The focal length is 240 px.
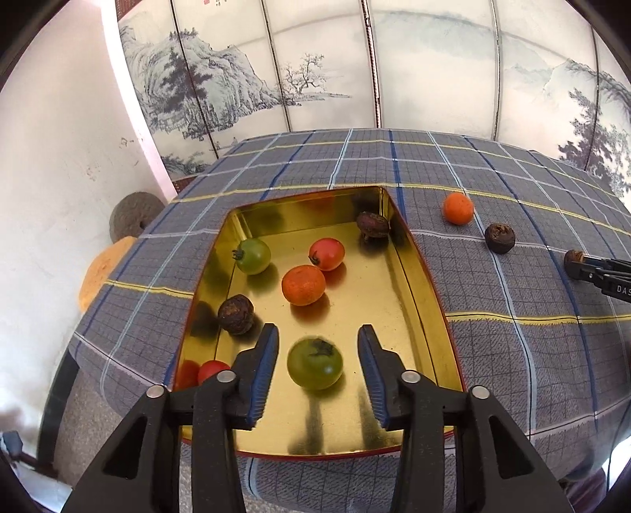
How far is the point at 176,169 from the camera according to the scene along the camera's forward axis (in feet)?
4.549

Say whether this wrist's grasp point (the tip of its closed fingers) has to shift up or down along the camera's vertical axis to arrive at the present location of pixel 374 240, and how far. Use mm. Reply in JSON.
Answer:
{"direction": "up", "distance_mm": 63}

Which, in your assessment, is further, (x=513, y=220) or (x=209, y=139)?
(x=209, y=139)

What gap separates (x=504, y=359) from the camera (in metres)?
0.140

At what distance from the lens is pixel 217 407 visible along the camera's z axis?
6.0 cm

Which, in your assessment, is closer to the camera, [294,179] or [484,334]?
[484,334]

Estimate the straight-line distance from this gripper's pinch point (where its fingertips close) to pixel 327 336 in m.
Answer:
0.064

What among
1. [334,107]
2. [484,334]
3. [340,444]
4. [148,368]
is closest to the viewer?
[340,444]

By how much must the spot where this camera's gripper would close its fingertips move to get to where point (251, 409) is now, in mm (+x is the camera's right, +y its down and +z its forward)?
(-21, 11, -64)

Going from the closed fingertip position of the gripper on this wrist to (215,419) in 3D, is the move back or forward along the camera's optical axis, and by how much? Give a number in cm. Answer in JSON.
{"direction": "back", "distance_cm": 7.5}

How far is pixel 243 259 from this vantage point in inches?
8.94

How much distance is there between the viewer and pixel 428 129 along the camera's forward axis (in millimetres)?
763

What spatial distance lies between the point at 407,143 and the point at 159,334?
563 mm

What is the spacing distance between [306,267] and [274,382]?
0.321ft

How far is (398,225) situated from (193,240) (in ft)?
0.906

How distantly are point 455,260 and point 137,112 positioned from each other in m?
1.868

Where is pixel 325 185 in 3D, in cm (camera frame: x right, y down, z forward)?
(1.4, -12.5, 35.9)

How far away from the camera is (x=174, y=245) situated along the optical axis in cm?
32.1

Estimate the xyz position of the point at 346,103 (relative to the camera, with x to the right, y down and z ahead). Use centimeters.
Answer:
(12.2, -66.9, 82.5)

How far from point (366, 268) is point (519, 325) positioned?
162 mm

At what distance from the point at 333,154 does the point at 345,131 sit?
0.568ft

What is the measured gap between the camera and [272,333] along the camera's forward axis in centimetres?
10.9

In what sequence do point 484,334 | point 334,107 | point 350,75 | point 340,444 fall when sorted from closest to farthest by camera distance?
1. point 340,444
2. point 484,334
3. point 350,75
4. point 334,107

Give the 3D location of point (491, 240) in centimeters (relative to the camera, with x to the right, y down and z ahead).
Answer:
(19.3, -2.9, 21.3)

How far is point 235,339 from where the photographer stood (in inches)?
7.85

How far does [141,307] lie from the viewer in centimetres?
24.3

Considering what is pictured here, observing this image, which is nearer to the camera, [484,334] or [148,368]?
[484,334]
